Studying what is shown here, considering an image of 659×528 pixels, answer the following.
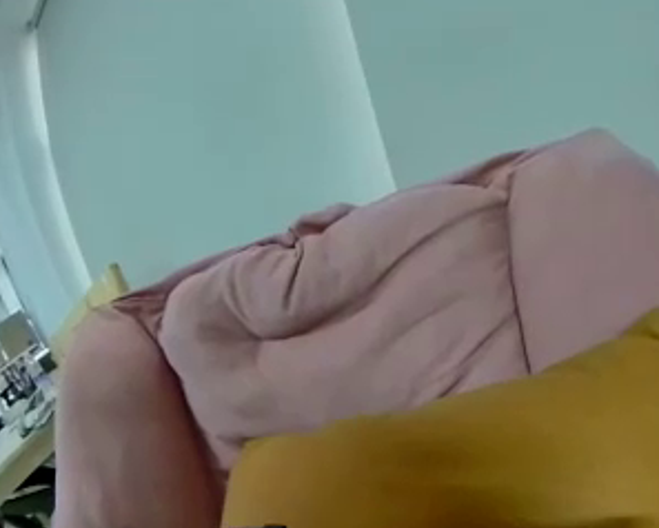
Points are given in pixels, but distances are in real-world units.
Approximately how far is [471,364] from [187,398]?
29.5 centimetres

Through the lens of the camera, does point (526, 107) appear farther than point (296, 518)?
Yes

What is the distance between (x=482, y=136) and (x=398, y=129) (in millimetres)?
145

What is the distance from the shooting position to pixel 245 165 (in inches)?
36.06

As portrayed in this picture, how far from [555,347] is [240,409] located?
291mm

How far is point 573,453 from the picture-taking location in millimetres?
100

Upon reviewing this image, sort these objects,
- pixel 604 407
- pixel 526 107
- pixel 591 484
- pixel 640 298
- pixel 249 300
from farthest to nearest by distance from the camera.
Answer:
pixel 526 107
pixel 249 300
pixel 640 298
pixel 604 407
pixel 591 484

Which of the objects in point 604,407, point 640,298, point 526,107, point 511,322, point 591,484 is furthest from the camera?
point 526,107

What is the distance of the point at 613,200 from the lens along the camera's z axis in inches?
7.84

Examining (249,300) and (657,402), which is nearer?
(657,402)

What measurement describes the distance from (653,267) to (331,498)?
25.1cm

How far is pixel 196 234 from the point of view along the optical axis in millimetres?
1134

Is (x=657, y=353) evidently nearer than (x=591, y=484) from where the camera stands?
No

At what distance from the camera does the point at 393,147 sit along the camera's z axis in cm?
60.1

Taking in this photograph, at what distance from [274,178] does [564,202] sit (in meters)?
0.72

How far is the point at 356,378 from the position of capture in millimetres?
279

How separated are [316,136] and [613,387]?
74.6cm

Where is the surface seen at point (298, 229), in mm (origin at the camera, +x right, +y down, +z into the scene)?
(-31, -34, 364)

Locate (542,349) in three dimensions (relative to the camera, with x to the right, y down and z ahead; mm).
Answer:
(164, 62, 221)

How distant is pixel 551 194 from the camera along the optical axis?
248 millimetres

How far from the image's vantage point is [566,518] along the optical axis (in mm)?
81

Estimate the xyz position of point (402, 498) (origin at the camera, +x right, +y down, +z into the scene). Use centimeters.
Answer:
(2.6, 10.7, 12.9)

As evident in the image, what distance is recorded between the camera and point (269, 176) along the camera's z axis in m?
0.88
